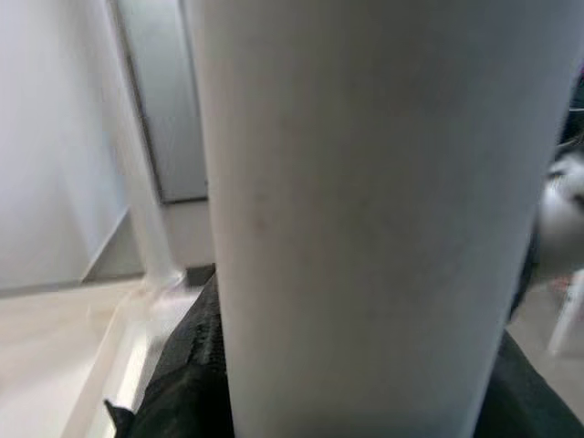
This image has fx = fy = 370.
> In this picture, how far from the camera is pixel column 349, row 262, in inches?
2.7 inches
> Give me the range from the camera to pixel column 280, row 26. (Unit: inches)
2.2 inches
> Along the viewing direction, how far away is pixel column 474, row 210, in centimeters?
6.4 centimeters
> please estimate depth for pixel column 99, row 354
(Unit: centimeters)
42.1 centimeters
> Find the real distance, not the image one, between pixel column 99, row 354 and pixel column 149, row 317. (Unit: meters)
0.079 meters
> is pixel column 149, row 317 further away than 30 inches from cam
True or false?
False
